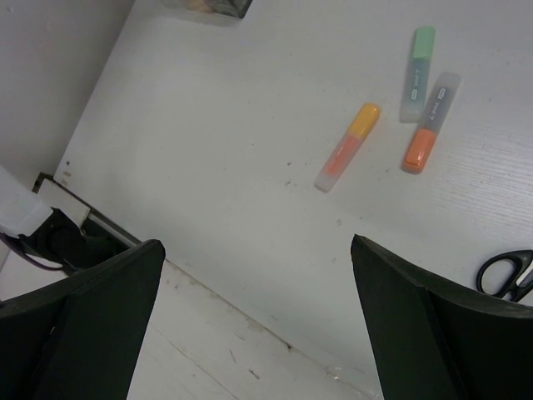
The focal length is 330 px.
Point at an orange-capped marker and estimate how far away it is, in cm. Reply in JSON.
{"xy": [446, 85], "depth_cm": 37.5}
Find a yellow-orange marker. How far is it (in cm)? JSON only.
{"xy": [367, 117], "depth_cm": 39.8}
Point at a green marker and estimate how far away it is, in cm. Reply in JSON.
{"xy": [413, 99], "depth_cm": 38.3}
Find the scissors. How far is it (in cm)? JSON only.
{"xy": [517, 287], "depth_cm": 30.5}
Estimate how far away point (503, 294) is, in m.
0.308
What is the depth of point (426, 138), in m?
0.359
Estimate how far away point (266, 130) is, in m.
0.480
